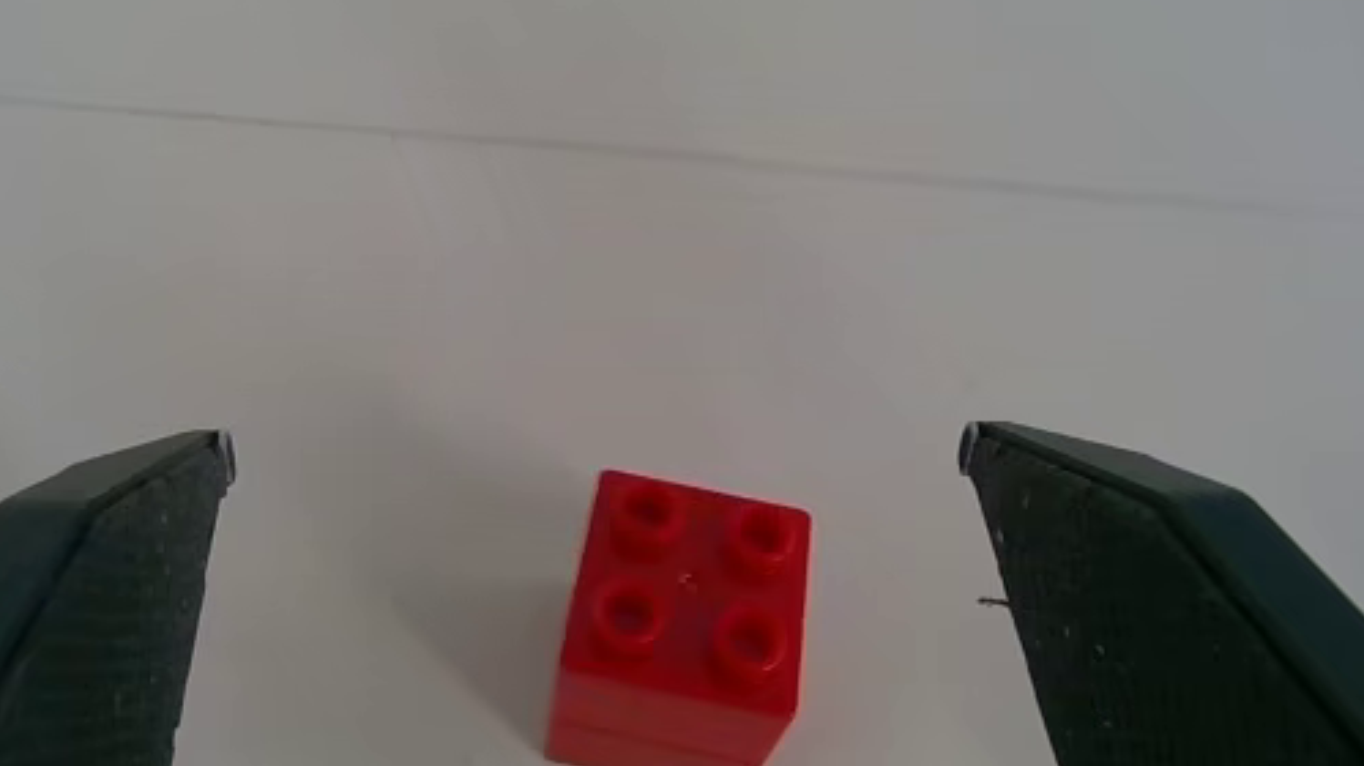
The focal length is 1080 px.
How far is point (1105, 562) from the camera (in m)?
0.080
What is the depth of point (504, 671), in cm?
18.4
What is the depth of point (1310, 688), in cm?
6.0
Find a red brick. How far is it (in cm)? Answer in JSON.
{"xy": [682, 636], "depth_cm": 15.3}
